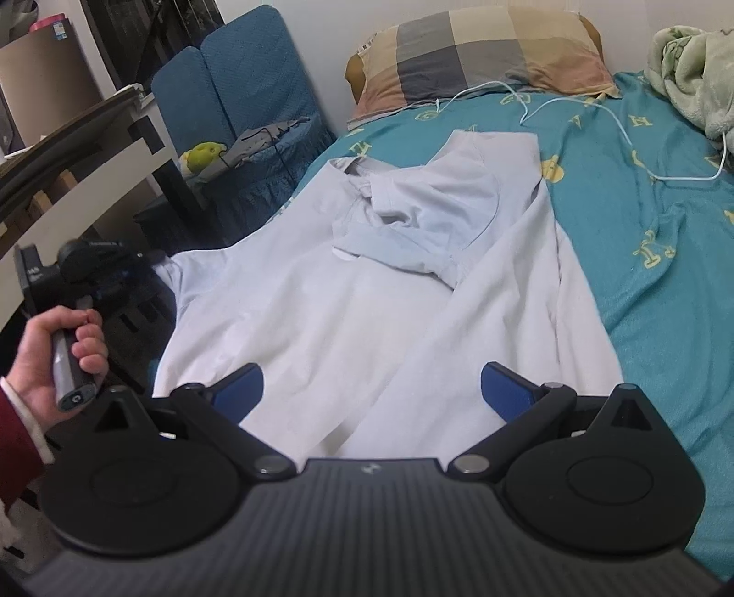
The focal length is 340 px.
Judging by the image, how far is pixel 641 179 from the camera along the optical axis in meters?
0.312

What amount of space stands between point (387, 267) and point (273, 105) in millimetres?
1162

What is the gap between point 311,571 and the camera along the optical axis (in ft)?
0.107

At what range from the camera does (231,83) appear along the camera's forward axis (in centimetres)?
111.2

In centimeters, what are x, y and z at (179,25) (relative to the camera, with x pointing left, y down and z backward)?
(93.1, -124.4, -108.9)

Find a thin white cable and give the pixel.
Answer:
[625,135]

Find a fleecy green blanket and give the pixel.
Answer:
(692, 69)

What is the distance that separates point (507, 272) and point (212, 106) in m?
1.386

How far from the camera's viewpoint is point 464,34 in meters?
0.737

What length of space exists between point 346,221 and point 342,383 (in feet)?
0.717

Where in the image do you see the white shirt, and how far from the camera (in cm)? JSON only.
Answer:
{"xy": [348, 312], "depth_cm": 29.7}

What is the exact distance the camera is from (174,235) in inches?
43.28

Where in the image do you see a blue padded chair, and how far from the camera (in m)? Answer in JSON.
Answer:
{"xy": [239, 87], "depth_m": 1.122}

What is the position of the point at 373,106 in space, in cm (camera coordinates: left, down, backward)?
(-0.3, -48.7, -85.9)

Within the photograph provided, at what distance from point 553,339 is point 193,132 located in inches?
59.34

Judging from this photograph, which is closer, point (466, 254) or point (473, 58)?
point (466, 254)

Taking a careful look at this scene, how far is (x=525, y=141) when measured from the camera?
38.6cm

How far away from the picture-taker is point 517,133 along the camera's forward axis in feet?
1.316

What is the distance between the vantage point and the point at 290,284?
0.347 m

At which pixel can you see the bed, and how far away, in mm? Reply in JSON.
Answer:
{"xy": [664, 256], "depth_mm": 207}

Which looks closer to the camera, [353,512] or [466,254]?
[353,512]

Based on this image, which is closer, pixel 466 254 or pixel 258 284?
pixel 466 254

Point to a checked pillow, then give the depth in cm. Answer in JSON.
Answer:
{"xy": [477, 50], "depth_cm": 72.4}
